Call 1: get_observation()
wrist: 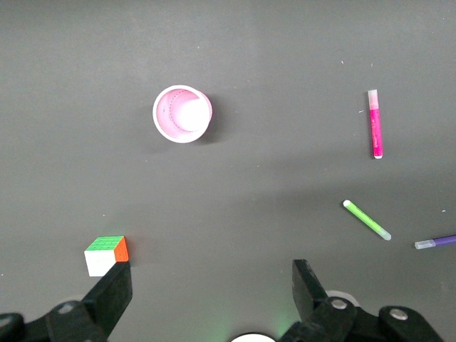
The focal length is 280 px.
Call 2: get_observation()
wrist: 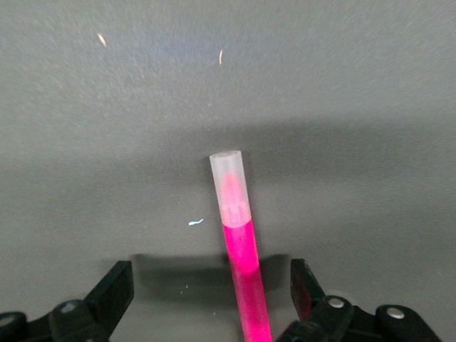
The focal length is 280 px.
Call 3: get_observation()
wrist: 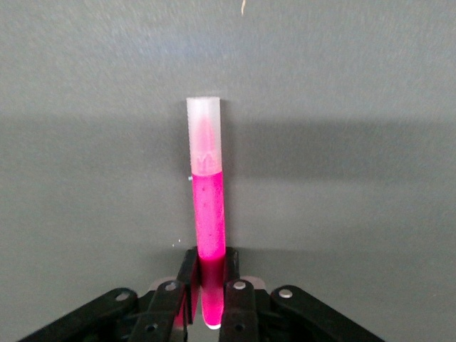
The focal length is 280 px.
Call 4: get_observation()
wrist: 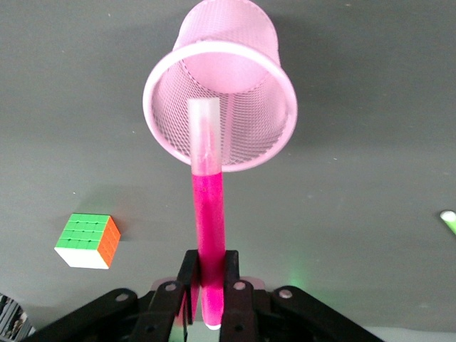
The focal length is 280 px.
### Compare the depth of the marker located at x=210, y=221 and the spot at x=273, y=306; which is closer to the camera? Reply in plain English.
In this photo, of the marker located at x=210, y=221 and the spot at x=273, y=306, the one closer to the camera is the spot at x=273, y=306.

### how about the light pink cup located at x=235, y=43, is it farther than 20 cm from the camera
no

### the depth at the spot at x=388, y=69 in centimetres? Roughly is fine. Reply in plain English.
The range from the camera to the spot at x=388, y=69 is 23 cm.

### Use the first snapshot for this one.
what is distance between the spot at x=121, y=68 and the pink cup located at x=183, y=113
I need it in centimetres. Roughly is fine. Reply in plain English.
From the spot at x=121, y=68 to the pink cup located at x=183, y=113 it is 14 cm.

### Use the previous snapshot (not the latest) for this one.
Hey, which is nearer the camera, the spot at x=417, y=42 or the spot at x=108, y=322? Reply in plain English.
For the spot at x=417, y=42 versus the spot at x=108, y=322, closer to the camera is the spot at x=108, y=322.

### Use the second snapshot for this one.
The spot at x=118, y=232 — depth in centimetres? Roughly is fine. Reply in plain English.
The depth of the spot at x=118, y=232 is 15 cm.

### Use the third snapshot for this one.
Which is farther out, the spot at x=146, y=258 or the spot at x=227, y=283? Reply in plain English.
Of the spot at x=146, y=258 and the spot at x=227, y=283, the more distant from the viewpoint is the spot at x=146, y=258.

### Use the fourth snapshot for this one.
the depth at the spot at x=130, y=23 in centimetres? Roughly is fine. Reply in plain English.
The depth of the spot at x=130, y=23 is 21 cm.

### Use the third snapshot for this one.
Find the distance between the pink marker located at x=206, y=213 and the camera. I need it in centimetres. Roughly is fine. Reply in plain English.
The range from the camera to the pink marker located at x=206, y=213 is 13 cm.

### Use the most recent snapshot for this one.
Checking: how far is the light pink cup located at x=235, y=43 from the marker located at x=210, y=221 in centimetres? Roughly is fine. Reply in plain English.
As the crow flies, the light pink cup located at x=235, y=43 to the marker located at x=210, y=221 is 8 cm.

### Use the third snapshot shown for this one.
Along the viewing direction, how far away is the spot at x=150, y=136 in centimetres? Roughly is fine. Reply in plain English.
In camera coordinates, the spot at x=150, y=136 has a depth of 14 cm.

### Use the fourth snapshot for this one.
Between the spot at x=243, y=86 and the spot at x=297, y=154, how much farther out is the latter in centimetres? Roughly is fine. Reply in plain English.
Behind the spot at x=243, y=86, at a greater camera distance, sits the spot at x=297, y=154, by 7 cm.

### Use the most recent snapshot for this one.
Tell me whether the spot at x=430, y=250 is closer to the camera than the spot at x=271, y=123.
no

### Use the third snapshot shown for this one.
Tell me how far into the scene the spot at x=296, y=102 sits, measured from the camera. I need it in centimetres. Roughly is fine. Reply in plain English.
The spot at x=296, y=102 has a depth from the camera of 13 cm.

